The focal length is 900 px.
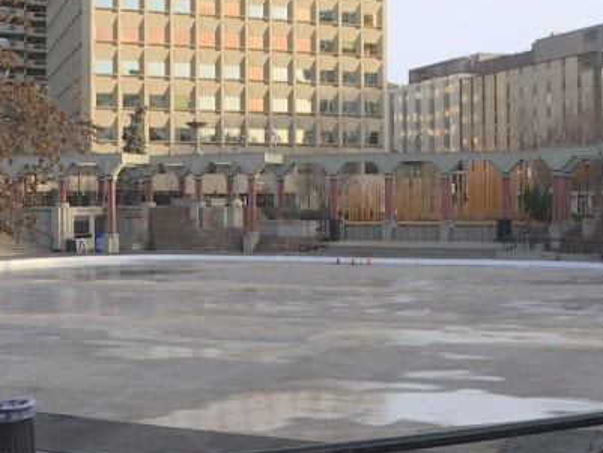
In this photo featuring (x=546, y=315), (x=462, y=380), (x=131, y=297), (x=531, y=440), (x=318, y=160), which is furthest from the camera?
(x=318, y=160)

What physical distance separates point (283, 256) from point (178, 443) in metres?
39.0

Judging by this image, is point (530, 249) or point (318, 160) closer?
point (530, 249)

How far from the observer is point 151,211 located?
60054 mm

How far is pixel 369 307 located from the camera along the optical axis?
25495mm

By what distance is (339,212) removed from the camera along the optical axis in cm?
6446

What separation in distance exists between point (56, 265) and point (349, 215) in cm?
2448

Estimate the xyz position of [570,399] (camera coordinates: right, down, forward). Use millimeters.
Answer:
(3926, 2524, 12892)

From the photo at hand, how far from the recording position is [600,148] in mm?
45240

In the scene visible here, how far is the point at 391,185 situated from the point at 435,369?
41.8m

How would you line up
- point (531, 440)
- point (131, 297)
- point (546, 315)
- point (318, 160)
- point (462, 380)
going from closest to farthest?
1. point (531, 440)
2. point (462, 380)
3. point (546, 315)
4. point (131, 297)
5. point (318, 160)

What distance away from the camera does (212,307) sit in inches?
1029

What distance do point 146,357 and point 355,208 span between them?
1991 inches

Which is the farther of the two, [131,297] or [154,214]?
[154,214]

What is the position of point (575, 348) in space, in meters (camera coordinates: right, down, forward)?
(5.46, 2.43, 17.63)

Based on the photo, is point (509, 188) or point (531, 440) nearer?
point (531, 440)

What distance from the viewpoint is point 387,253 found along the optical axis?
4992 cm

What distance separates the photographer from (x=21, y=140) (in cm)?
1005

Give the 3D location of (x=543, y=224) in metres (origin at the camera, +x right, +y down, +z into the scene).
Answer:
(15.35, -0.09, 56.11)

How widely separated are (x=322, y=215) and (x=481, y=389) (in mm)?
52801

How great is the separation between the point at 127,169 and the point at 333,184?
15.5 meters

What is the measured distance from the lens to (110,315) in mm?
24611

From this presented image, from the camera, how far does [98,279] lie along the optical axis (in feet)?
126
